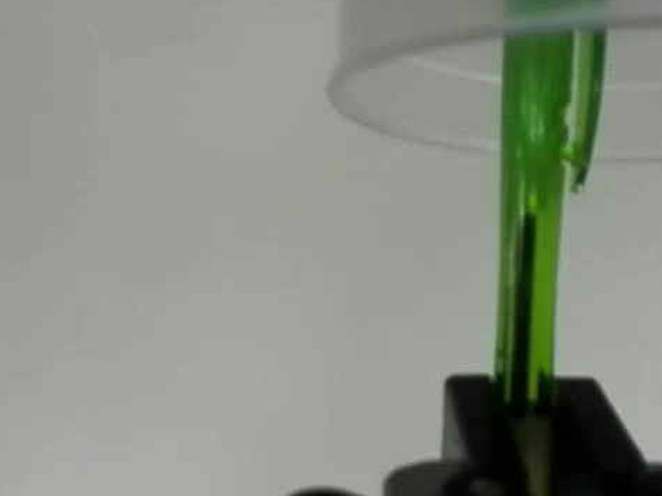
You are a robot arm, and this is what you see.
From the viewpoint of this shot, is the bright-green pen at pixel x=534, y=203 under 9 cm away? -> nope
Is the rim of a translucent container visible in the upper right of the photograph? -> Yes, it is visible.
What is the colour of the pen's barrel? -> The barrel of the pen is bright green.
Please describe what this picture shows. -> The picture shows a see-through green pen standing upright at a black gripper, with its upper part overlapping a translucent, round-rimmed container against a plain grey background.
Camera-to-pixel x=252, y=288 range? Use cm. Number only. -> 44
